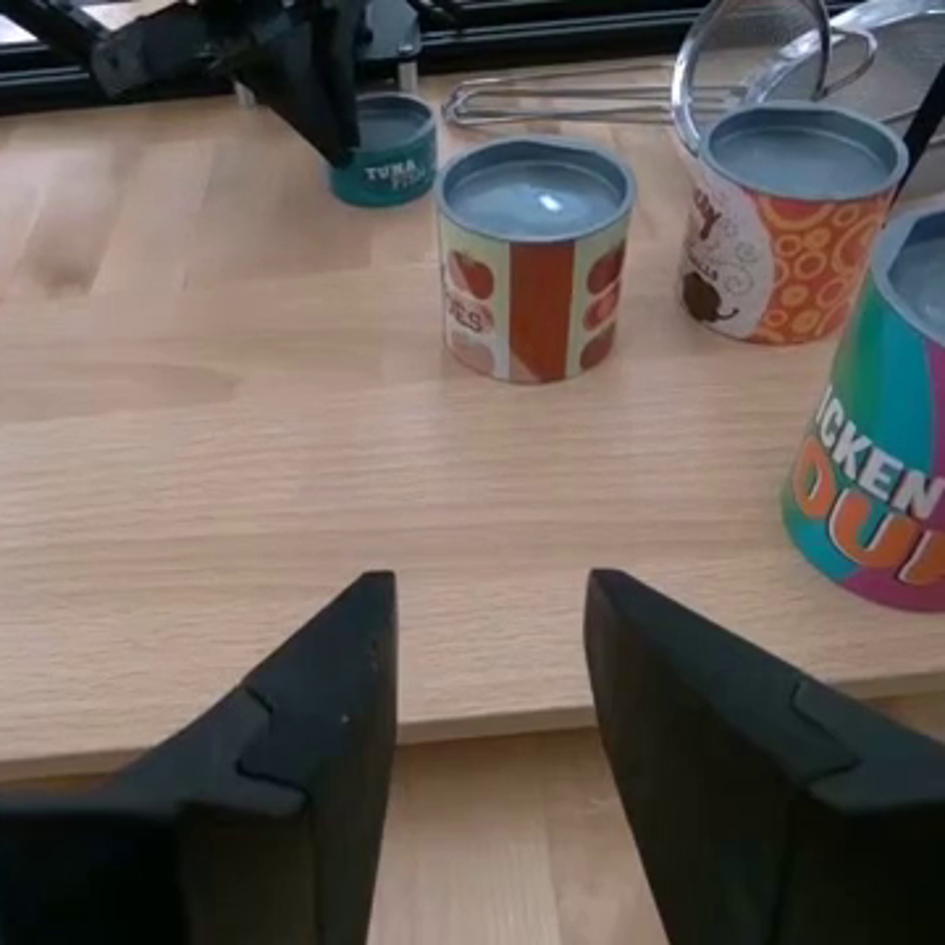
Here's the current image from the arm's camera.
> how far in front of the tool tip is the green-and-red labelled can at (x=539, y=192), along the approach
208 millimeters
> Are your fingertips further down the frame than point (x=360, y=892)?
no
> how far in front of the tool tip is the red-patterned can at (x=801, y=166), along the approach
210 millimeters
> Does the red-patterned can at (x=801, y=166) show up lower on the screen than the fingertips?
no
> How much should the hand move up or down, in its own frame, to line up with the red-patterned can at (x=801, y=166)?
up 53 millimeters
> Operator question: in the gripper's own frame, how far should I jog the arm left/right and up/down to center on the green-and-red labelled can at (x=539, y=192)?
right 28 millimeters; up 44 millimeters
